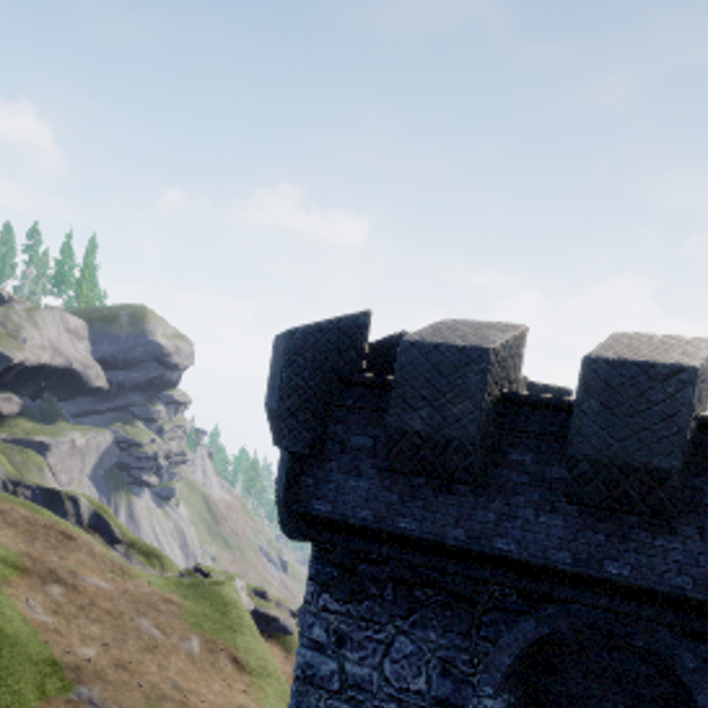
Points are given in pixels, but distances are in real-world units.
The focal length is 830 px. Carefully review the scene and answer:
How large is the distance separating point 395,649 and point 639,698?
11.7 feet

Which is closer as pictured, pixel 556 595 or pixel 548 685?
pixel 556 595

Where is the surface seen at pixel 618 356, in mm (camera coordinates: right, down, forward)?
(3195, 105, 9931)

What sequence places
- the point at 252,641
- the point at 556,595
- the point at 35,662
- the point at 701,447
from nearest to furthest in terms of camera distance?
the point at 701,447
the point at 556,595
the point at 35,662
the point at 252,641

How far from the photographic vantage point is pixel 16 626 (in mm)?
38209

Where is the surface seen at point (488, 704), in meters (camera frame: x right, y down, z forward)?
(1.89, 4.89, 10.80)

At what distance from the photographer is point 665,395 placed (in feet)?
31.1

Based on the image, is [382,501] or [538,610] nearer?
[538,610]

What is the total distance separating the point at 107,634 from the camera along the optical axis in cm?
4023

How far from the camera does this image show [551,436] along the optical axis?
10625mm

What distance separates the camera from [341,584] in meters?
12.3

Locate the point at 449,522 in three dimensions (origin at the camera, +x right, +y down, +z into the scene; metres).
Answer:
(1.35, 2.39, 11.16)

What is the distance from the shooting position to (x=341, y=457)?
40.2 feet

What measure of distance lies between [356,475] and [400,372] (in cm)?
179

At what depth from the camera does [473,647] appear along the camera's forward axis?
36.7ft

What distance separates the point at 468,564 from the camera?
1107 cm

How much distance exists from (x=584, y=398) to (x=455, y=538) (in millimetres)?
2685

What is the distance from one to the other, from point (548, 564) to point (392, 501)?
8.05ft

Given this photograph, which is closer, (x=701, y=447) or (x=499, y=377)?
(x=701, y=447)

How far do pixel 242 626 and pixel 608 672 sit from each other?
3745cm

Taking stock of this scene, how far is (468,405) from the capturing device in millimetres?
10739

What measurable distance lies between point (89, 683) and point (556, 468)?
3183cm

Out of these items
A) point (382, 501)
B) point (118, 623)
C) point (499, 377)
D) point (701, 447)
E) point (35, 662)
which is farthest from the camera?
point (118, 623)
